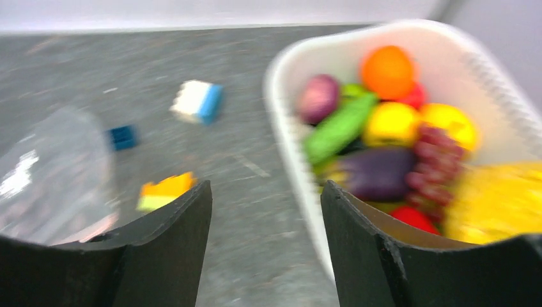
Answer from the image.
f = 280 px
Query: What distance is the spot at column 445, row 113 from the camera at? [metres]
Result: approx. 0.366 m
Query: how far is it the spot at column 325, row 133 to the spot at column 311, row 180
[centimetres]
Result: approx. 10.1 cm
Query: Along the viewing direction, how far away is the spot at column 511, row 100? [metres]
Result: approx. 0.327 m
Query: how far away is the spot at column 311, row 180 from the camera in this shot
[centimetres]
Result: approx. 28.5 cm
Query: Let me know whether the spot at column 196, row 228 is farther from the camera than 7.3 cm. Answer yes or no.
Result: yes
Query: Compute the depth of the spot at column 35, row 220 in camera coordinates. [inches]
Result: approx. 16.4 in
